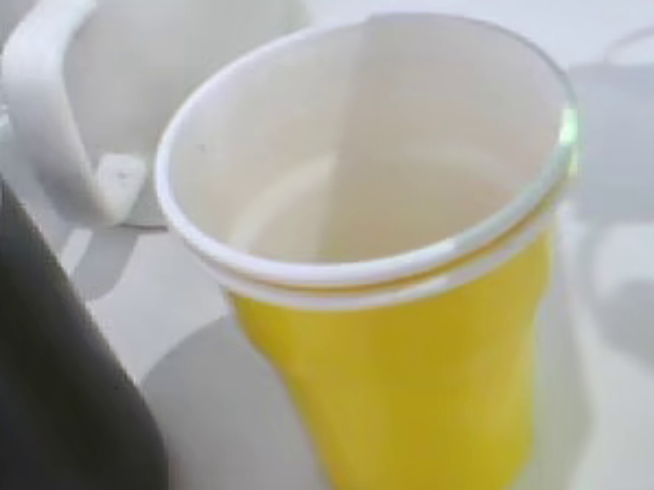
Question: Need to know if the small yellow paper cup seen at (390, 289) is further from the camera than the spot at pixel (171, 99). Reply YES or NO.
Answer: NO.

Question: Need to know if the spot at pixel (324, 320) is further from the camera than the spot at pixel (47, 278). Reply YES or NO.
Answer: NO.

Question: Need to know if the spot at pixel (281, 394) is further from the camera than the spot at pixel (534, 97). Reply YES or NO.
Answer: YES.

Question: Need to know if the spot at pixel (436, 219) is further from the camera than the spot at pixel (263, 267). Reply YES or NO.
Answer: YES.

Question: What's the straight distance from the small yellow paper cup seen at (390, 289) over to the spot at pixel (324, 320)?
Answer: 13 mm.

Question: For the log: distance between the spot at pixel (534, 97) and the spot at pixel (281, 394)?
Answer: 99 mm.

